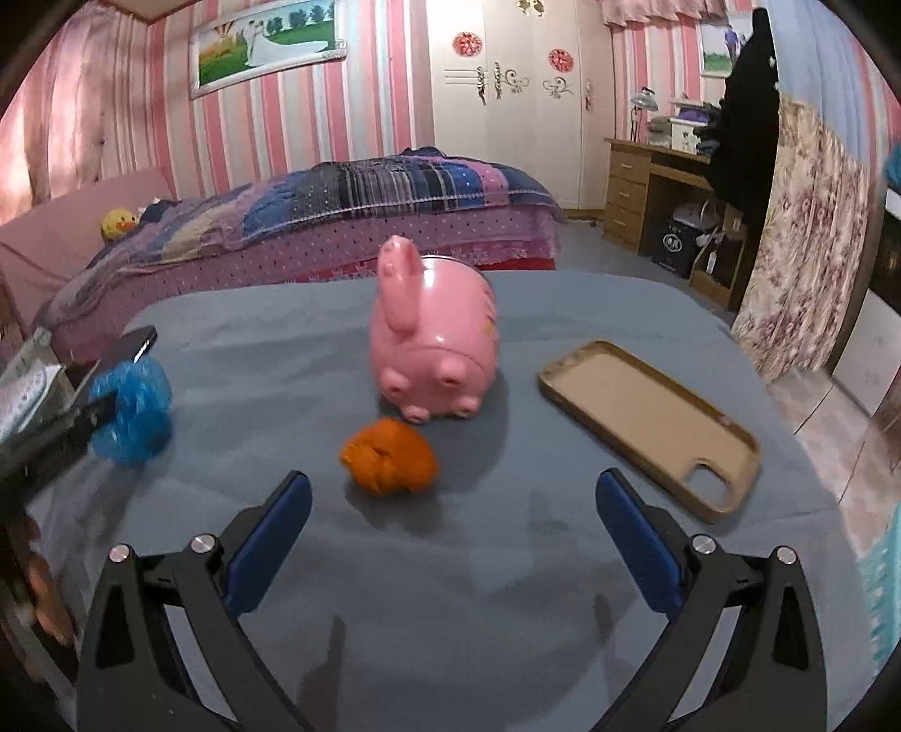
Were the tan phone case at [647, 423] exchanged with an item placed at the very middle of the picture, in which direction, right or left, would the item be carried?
right
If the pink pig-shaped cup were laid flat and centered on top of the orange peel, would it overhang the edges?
yes
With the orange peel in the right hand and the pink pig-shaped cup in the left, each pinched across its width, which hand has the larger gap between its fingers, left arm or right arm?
left arm
